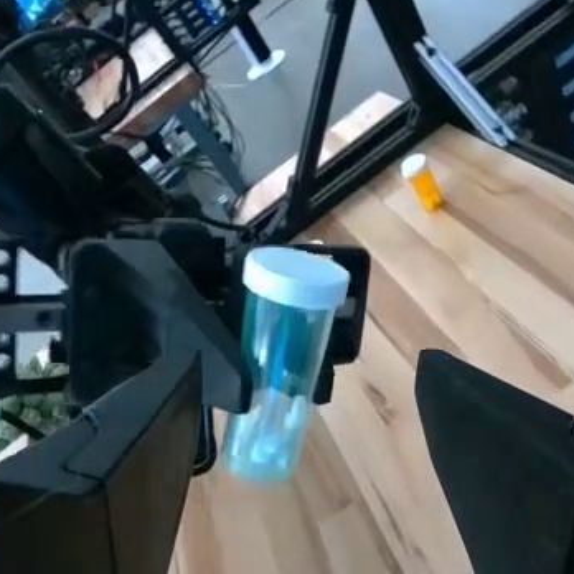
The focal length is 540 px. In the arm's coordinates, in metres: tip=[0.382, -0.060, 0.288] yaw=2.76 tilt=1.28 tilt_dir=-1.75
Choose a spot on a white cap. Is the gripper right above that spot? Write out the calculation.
White cap: pixel (292, 281)
Spot straight below the gripper: below the image
Offset right in the image: about -0.001 m
Offset up in the image: about 0.024 m
Image right, in the arm's axes = (cos(yaw), sin(yaw)) = (cos(2.76), sin(2.76)) = (-0.928, 0.372)
Image up, in the arm's axes = (-sin(yaw), cos(yaw)) = (-0.372, -0.928)
Move = offset right * image right + offset up * image up = -0.001 * (-0.928, 0.372) + 0.024 * (-0.372, -0.928) = (-0.008, -0.023) m
Target = tip + move = (0.382, -0.060) + (-0.008, -0.023) = (0.374, -0.083) m
Length of the move = sqrt((-0.008)^2 + (-0.023)^2) = 0.024 m
Lined up (within 0.02 m)? 0.024 >= 0.02, so no
